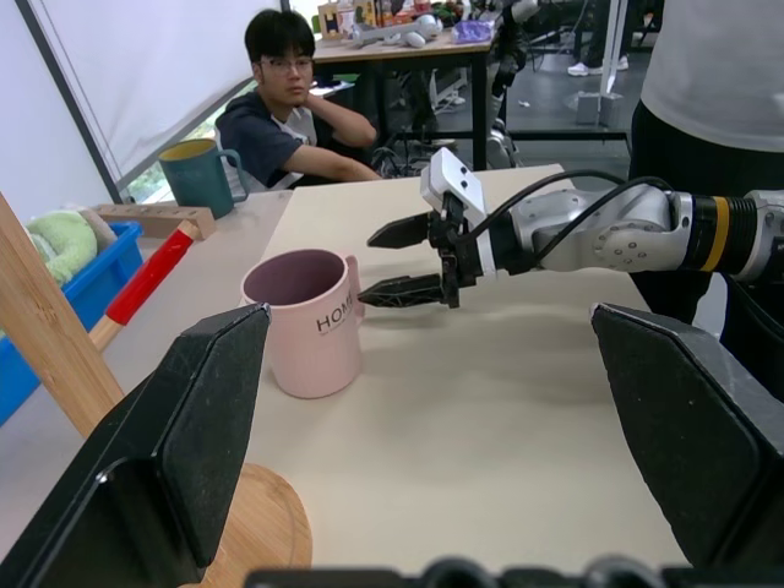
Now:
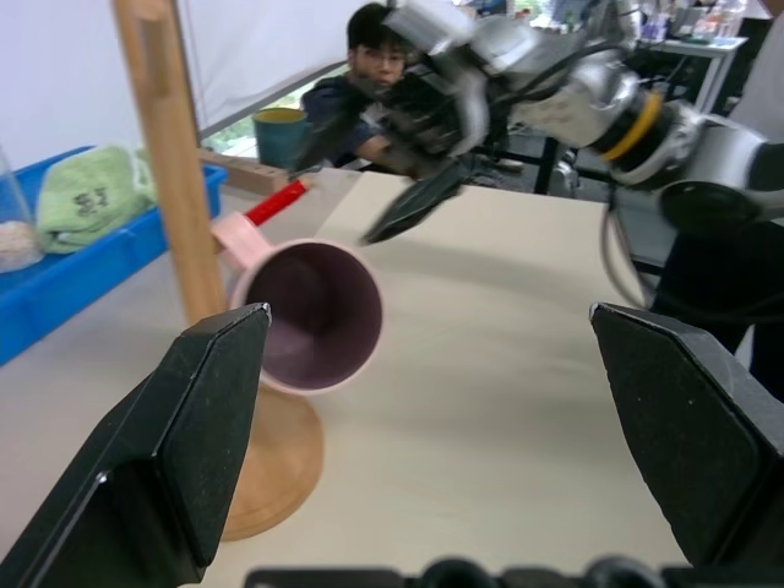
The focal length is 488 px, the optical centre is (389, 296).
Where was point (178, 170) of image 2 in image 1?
[15, 264]
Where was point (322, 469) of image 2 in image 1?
[313, 549]
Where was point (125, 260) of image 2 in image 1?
hidden
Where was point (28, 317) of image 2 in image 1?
out of view
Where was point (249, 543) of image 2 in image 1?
out of view
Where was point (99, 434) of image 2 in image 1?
on the gripper
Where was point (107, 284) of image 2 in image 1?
[25, 386]
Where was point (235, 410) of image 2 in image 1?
on the gripper
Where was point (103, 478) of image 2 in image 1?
on the gripper
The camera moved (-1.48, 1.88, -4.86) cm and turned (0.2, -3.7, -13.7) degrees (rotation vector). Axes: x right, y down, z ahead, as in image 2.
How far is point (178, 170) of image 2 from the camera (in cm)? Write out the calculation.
Same point in image 1: (15, 264)
Lens distortion: small
Corrected for the turn = (15, 264) rotated by (-0.2, 3.7, 13.7) degrees = (80, 187)
Parallax in x = 80 - 178 = -98 px
Pixels from centre = 80 - 389 = -309 px
Depth = (focal length × move right - pixels from centre × move ahead) / parallax = (488 × (-1.48) - (-309) × (-4.86)) / (-98) = (-722.24 - 1501.74) / (-98) = -2223.98 / (-98) = 22.7 cm
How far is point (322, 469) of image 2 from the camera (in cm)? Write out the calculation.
Same point in image 1: (313, 549)
Lens distortion: small
Corrected for the turn = (313, 549) rotated by (-0.2, 3.7, 13.7) degrees = (287, 527)
Parallax in y = 527 - 469 = 58 px
Pixels from centre = 527 - 296 = 231 px
Depth = (focal length × move down - pixels from centre × move ahead) / parallax = (488 × 1.88 - 231 × (-4.86)) / 58 = (917.44 - (-1122.66)) / 58 = 2040.1 / 58 = 35.2 cm
